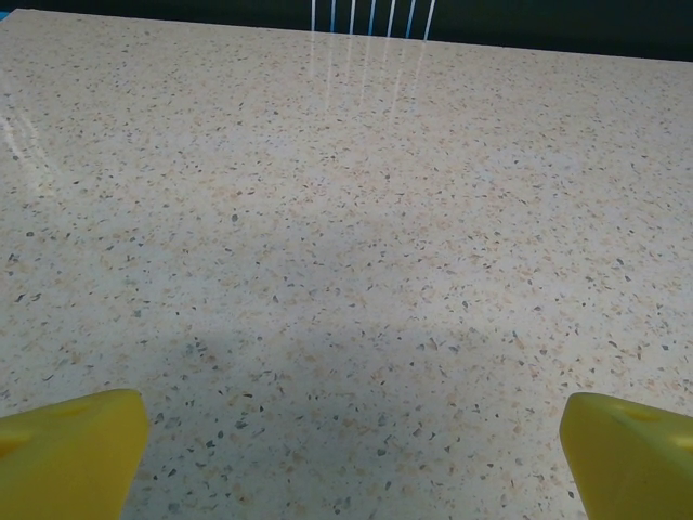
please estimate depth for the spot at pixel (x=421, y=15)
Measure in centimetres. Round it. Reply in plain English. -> Looking through the camera, the spot at pixel (x=421, y=15) is about 40 centimetres away.
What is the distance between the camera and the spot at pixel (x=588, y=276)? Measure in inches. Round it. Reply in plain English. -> The distance between the lens and the spot at pixel (x=588, y=276) is 9 inches.
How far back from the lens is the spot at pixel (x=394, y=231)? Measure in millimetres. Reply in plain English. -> The distance between the lens and the spot at pixel (x=394, y=231) is 230 millimetres.
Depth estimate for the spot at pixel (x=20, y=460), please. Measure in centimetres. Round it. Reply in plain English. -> The camera sees the spot at pixel (x=20, y=460) at a depth of 6 centimetres.
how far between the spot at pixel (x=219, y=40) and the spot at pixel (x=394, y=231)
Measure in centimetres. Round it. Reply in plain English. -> A straight line from the spot at pixel (x=219, y=40) to the spot at pixel (x=394, y=231) would be 25 centimetres long.
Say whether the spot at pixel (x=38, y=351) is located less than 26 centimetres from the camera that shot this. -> yes
